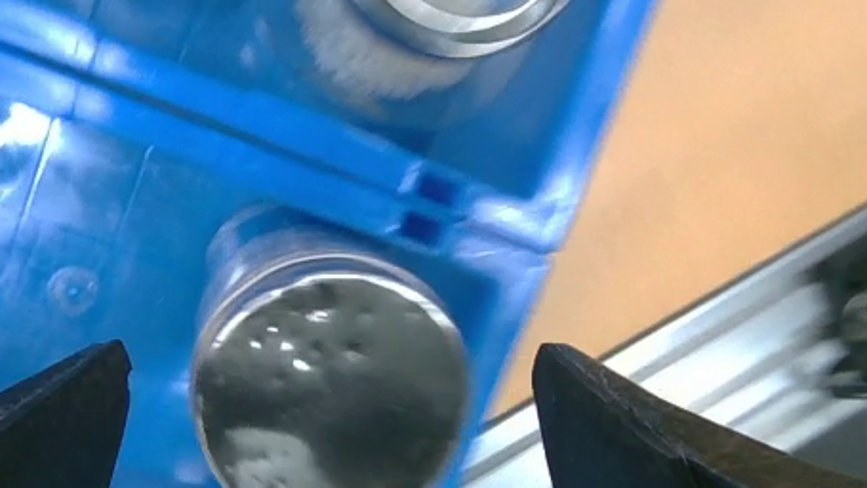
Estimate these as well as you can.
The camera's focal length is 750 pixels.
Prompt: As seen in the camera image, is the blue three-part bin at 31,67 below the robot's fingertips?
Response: No.

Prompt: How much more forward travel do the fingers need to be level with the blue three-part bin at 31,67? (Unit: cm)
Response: 6.2 cm ahead.

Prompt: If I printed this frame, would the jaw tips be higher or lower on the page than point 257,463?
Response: The jaw tips are higher in the frame.

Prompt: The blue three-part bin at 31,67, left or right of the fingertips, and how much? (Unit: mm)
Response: 69 mm to the left or so.

